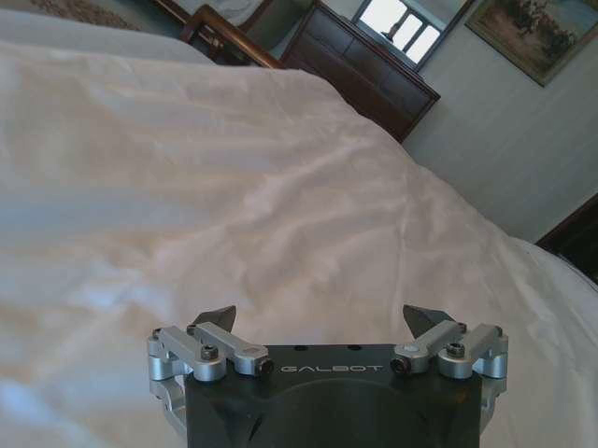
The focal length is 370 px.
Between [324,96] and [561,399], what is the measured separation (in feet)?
3.35

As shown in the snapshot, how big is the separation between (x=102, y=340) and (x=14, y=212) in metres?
0.10

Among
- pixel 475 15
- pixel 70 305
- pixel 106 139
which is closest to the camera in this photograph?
pixel 70 305

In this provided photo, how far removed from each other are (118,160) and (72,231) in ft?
0.32

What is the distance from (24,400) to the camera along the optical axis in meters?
0.17

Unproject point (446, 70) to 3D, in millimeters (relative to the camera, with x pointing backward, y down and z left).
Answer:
(-2999, -1297, -1180)

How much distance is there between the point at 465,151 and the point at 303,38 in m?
1.66

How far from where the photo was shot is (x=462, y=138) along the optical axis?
3.15 meters

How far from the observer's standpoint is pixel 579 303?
41.33 inches

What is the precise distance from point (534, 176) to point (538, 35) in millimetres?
1097

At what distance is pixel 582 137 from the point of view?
9.612 feet

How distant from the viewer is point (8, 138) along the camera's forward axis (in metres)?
0.25

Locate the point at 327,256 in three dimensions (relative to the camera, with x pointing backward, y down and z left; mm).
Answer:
(-419, 31, -29)

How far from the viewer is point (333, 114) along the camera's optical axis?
1.09 metres

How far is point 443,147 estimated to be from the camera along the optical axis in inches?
126.81

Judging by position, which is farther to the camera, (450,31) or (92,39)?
(450,31)

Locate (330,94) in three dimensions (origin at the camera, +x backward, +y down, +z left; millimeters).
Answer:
(-1298, -473, -101)

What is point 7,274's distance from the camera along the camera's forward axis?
0.20 meters

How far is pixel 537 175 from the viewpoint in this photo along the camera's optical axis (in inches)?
122.16

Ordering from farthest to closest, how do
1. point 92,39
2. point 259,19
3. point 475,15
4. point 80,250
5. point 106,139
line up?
1. point 475,15
2. point 259,19
3. point 92,39
4. point 106,139
5. point 80,250

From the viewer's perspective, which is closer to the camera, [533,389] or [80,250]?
[80,250]

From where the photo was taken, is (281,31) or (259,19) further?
(281,31)

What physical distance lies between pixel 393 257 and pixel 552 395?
300 millimetres
